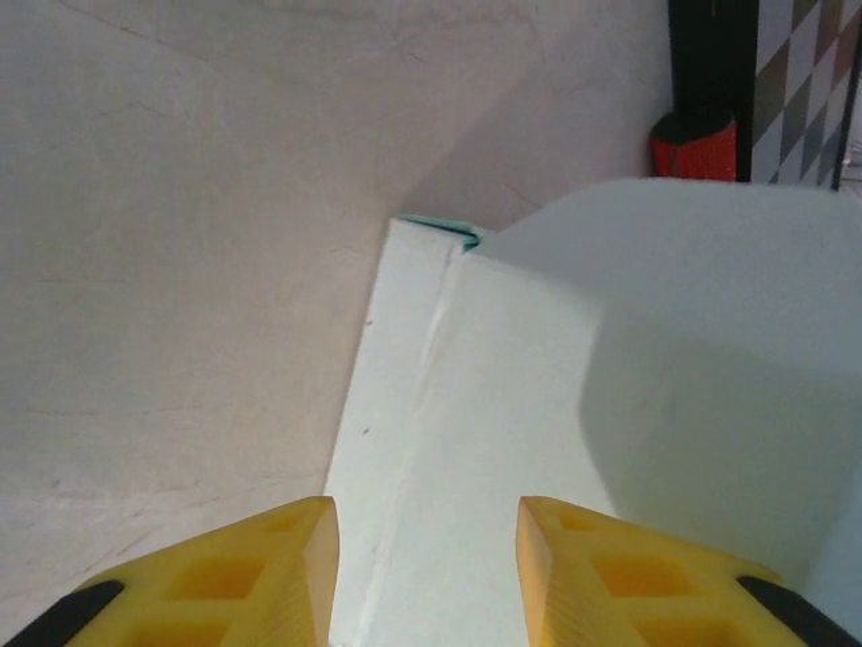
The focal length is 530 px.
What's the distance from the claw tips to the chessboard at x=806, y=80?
~353mm
